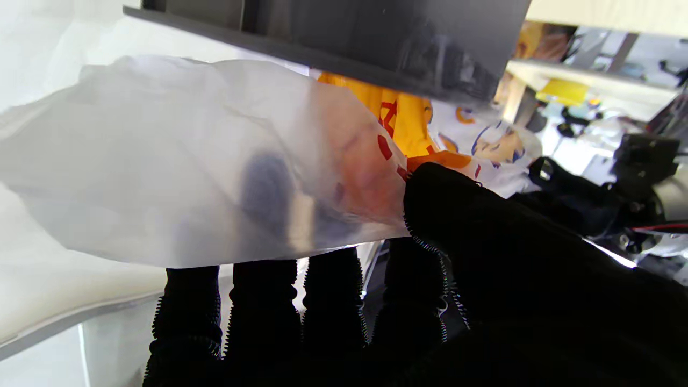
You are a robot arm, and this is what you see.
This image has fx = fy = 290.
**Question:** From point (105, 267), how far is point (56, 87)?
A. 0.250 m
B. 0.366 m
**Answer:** A.

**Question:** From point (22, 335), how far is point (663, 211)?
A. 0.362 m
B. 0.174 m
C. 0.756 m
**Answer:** C.

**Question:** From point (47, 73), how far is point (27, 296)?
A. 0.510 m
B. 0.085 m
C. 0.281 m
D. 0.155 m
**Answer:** C.

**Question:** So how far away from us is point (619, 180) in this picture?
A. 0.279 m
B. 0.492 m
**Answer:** A.

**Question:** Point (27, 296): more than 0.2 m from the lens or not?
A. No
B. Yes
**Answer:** B.

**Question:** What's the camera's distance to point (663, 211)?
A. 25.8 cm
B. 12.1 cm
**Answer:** A.

